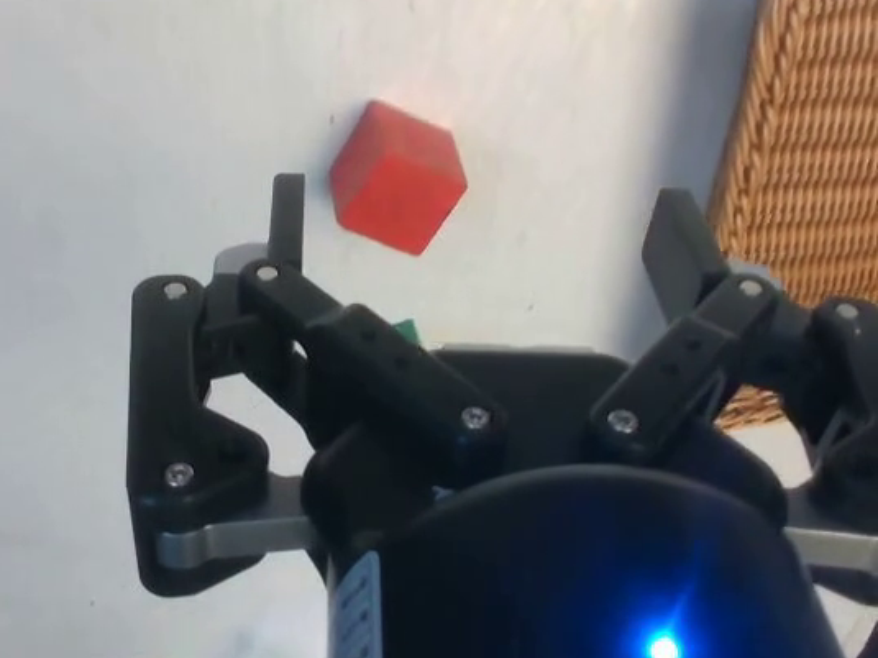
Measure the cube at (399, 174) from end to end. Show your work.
Actual span ≈ 6.5 cm
Edges: (372, 237), (423, 122)
Span in the image = sqrt((423 - 372)^2 + (237 - 122)^2) = 126 px
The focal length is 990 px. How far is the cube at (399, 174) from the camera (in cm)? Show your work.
Depth = focal length * actual span / span in the image = 990 * 6.5 / 126 = 51.1 cm
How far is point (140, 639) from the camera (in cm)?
81.9
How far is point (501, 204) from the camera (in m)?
0.56
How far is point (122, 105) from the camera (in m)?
0.49
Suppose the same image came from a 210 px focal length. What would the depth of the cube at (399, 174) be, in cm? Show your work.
Depth = focal length * actual span / span in the image = 210 * 6.5 / 126 = 10.8 cm
